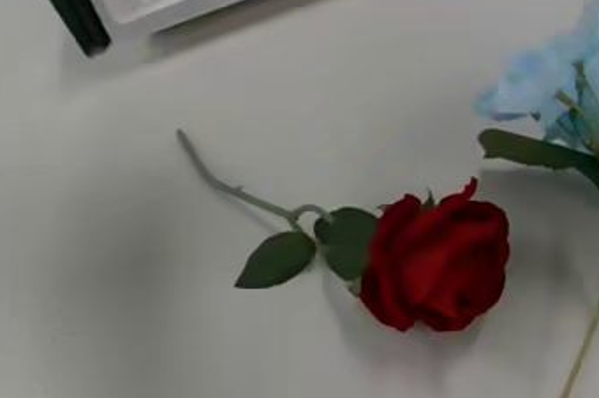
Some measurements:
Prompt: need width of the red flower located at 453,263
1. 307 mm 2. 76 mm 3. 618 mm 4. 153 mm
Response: 2.

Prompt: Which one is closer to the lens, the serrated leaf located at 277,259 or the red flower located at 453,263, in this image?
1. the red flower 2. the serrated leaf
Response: 1.

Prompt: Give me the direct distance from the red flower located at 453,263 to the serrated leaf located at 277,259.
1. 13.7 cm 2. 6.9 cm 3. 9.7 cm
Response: 1.

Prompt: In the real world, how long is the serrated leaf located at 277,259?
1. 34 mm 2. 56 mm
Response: 2.

